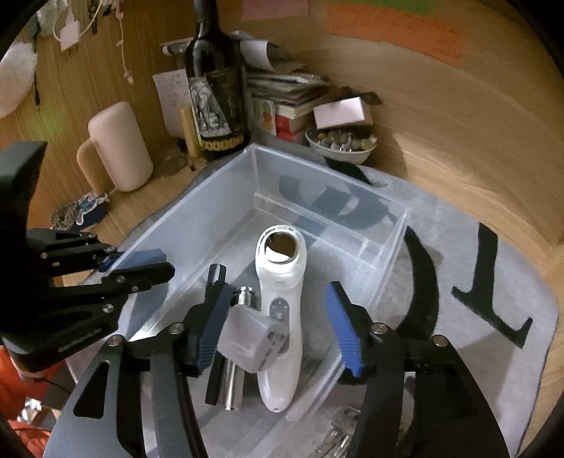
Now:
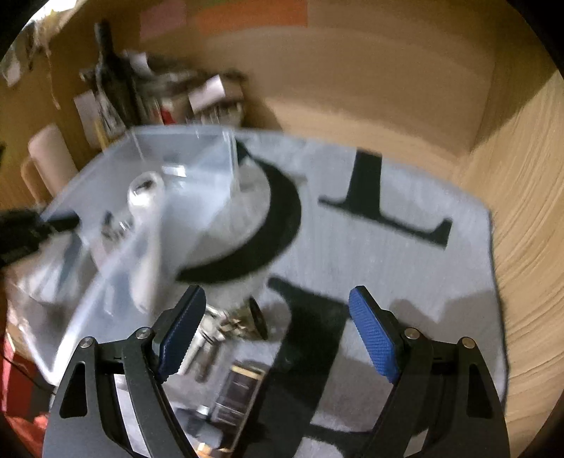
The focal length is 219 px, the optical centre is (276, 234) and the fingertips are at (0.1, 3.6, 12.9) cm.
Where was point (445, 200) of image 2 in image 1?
[535, 298]
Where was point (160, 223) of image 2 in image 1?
[299, 303]
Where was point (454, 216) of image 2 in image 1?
[536, 316]
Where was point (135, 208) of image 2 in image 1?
[267, 275]
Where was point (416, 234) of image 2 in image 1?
[510, 333]
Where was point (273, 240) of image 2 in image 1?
[416, 338]
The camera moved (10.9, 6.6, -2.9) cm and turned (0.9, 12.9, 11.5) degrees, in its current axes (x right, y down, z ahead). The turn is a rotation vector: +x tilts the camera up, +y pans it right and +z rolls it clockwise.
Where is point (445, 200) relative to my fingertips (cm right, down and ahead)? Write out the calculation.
In image 1: (535, 298)
Lens distortion: too large to triangulate
Depth by eye ≈ 23.1 cm
Right of the camera ≈ 23.3 cm
Down from the camera ≈ -4.7 cm
Offset = (right, down, depth) - fingertips = (23.3, -4.7, 23.1) - (0.1, 3.6, 12.9) = (23.2, -8.3, 10.2) cm
Would the fingertips close on that exact spot? no
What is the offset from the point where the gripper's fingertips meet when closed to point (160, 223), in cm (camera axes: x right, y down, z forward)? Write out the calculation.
In image 1: (299, 303)
Lens distortion: too large to triangulate
Depth by eye ≈ 19.5 cm
Right of the camera ≈ -11.5 cm
Down from the camera ≈ -1.1 cm
Offset = (right, down, depth) - fingertips = (-11.5, -1.1, 19.5) - (0.1, 3.6, 12.9) = (-11.6, -4.7, 6.6) cm
Would the fingertips close on that exact spot? no
